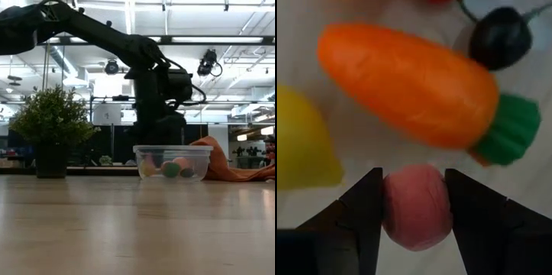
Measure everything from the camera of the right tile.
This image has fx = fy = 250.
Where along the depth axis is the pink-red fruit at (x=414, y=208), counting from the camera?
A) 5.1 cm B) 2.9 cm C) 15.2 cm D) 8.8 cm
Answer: D) 8.8 cm
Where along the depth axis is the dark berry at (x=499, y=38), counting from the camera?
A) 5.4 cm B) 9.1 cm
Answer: B) 9.1 cm
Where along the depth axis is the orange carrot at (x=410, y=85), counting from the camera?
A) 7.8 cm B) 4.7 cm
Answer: A) 7.8 cm
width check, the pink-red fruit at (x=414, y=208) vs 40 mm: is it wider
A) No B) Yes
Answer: A) No
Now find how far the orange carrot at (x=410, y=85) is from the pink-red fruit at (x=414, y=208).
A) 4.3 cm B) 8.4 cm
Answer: A) 4.3 cm
